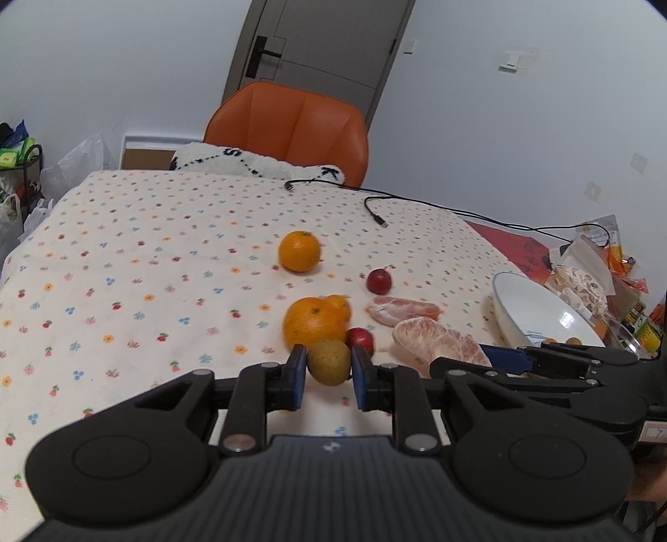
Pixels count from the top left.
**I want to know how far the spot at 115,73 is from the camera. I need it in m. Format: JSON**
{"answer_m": 0.979}

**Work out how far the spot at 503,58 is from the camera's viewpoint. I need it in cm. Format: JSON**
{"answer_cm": 89.3}

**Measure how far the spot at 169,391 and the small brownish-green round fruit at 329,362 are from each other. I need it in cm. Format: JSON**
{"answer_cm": 8.3}

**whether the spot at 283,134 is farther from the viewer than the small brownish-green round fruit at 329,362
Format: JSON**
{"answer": true}

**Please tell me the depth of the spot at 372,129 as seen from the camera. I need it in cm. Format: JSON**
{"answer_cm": 172.1}

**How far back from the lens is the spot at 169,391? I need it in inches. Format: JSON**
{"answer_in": 3.2}

